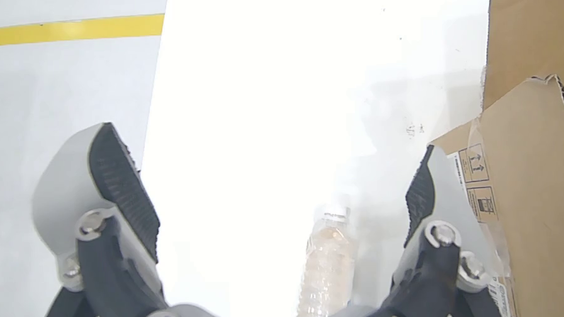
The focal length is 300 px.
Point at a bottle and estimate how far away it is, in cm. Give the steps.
Location: (327, 268)
Edge pixels: (304, 264), (354, 272)
Size in the image = √((354 - 304)² + (272 - 264)²) = 51 px
Physical size ≈ 6.7 cm
Distance from the camera = focal length · physical size / size in the image = 300 · 6.7 / 51 = 39.4 cm
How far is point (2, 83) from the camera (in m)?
1.320
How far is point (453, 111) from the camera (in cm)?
41.9
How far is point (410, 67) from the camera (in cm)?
44.2
